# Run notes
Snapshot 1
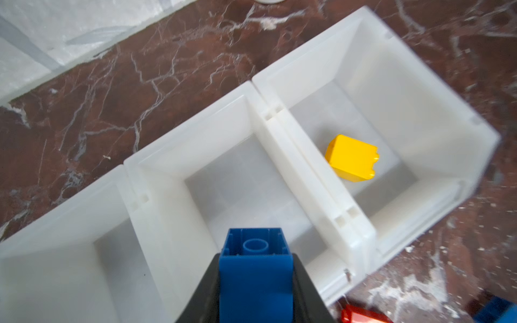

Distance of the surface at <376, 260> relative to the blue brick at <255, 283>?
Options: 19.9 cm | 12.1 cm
12.1 cm
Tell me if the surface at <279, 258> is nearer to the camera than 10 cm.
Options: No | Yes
Yes
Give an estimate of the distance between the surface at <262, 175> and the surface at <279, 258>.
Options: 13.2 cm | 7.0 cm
13.2 cm
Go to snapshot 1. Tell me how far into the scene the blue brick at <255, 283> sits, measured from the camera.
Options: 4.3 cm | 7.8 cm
7.8 cm
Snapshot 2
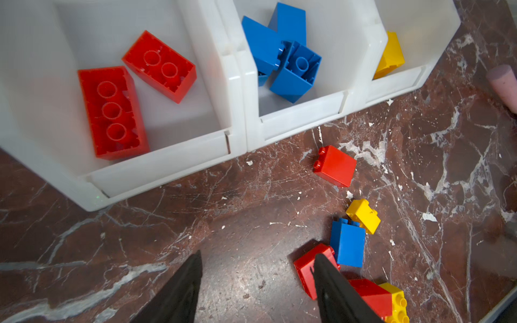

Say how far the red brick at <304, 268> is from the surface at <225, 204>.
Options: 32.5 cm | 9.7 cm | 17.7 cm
9.7 cm
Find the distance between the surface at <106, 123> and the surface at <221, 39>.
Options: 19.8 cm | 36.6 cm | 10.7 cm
10.7 cm
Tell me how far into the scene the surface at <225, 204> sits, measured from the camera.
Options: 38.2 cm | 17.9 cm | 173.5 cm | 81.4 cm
17.9 cm
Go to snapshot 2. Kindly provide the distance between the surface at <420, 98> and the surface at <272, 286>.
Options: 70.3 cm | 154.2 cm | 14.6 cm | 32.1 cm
32.1 cm
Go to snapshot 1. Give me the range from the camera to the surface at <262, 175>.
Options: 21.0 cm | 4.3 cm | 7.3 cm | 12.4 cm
21.0 cm
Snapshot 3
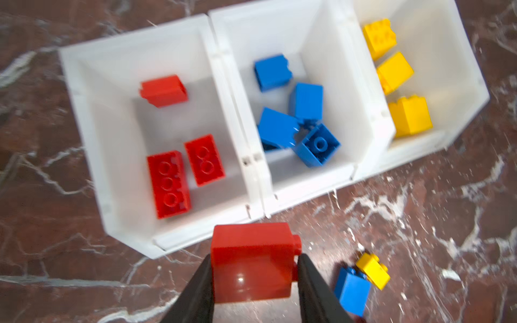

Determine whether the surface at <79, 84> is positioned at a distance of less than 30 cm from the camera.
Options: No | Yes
Yes
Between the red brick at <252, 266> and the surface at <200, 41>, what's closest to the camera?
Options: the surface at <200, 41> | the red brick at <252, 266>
the red brick at <252, 266>
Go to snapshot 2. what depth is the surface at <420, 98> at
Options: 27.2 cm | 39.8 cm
27.2 cm
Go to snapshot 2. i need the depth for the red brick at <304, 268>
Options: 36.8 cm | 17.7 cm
17.7 cm
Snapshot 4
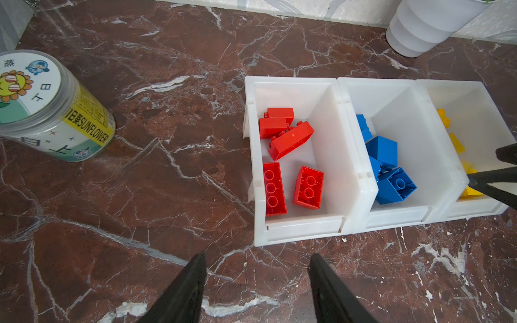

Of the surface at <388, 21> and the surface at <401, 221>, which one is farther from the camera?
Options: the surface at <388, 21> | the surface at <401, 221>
the surface at <388, 21>
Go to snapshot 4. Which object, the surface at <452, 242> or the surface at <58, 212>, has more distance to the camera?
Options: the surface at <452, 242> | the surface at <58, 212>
the surface at <452, 242>
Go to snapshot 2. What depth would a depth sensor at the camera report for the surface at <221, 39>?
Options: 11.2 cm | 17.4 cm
11.2 cm
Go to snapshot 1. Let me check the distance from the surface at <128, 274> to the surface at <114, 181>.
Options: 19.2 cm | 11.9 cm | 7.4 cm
11.9 cm
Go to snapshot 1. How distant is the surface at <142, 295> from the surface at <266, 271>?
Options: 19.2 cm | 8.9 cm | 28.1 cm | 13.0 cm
19.2 cm
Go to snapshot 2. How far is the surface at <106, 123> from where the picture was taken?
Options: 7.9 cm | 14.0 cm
14.0 cm
